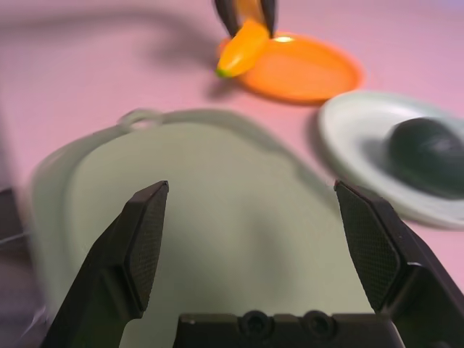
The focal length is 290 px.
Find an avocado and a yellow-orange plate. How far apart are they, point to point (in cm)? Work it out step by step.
Avocado: at (425, 152), depth ≈ 23.1 cm
Yellow-orange plate: at (300, 70), depth ≈ 39.8 cm
Offset in the image plane ≈ 14.1 cm
Depth offset = 39.8 - 23.1 = 16.7 cm
Distance = √(offset in the image plane² + depth offset²) = √(14.1² + 16.7²) = 21.9 cm
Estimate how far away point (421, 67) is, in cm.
46.0
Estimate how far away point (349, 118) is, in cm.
32.3
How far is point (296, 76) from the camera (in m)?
0.384
